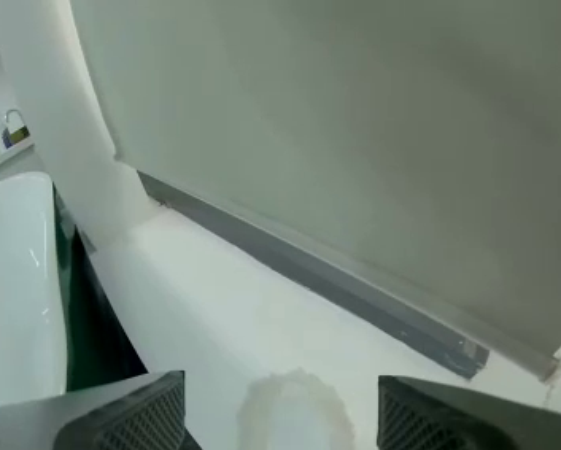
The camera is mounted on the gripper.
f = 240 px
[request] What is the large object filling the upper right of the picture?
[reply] A roller blind
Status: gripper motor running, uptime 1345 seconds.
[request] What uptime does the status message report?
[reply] 1345 seconds
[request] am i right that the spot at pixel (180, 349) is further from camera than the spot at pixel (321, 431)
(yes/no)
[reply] Yes.
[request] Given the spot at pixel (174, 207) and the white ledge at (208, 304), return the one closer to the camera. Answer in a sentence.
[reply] The white ledge at (208, 304) is closer to the camera.
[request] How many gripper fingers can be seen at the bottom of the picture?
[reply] There are two gripper fingers.
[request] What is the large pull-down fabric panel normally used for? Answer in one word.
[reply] Shading
